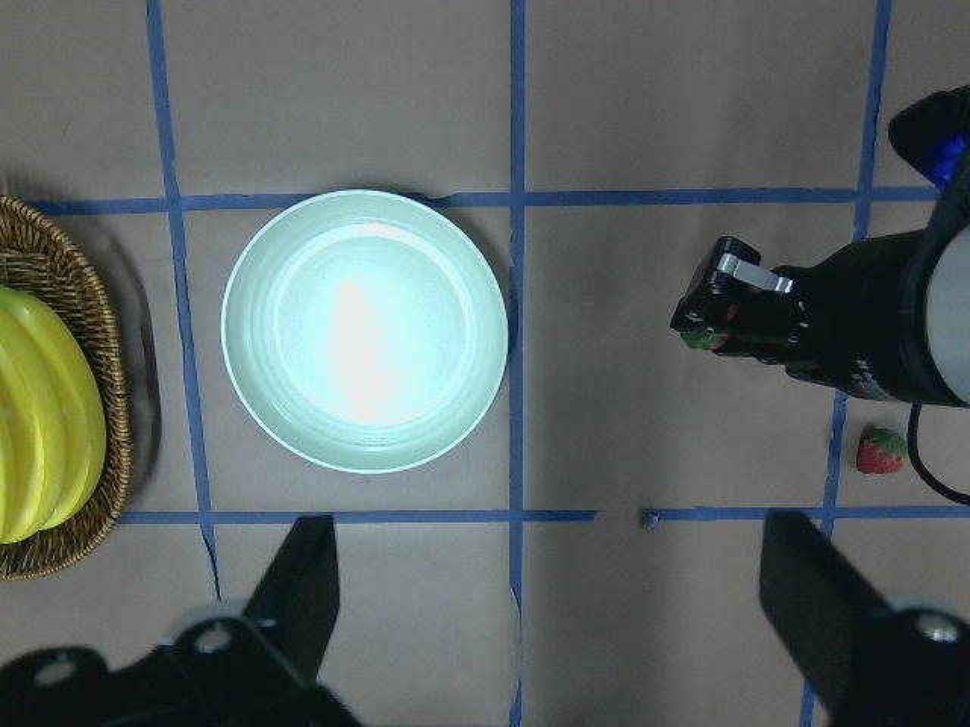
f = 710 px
Q1. Along the gripper's pointing direction, would the plate near (x=366, y=324) lie beyond a 700 mm advance? Reply YES or NO.
A1. NO

Q2. sideways offset the plate near (x=366, y=324) vs gripper
Give it in mm. Leave out the unit. Use signs: + is left.
A2. 112

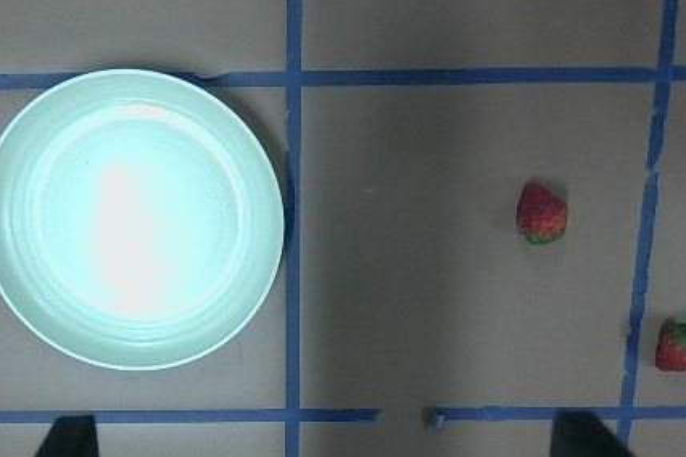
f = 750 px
Q3. Along the gripper's pointing direction, would the plate near (x=132, y=221) lie beyond a 800 mm advance? Reply YES or NO.
A3. NO

Q4. sideways offset the plate near (x=132, y=221) vs gripper
Give it in mm. Leave out the unit. Positive means left.
A4. 110

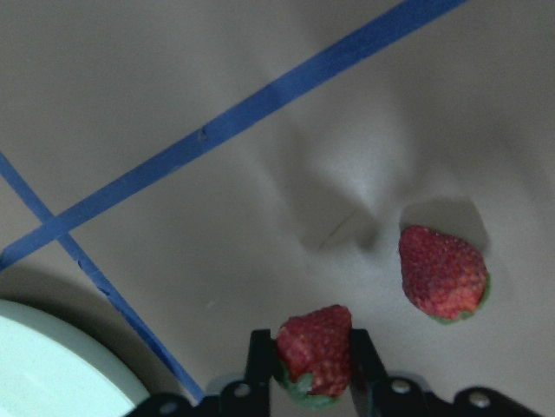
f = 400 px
Q5. Along the gripper's pointing direction, would the plate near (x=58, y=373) lie beyond a 40 mm advance? Reply YES or NO.
A5. YES

Q6. sideways offset the plate vs gripper
Give it in mm. Leave out the unit. Use signs: + is left.
A6. 149

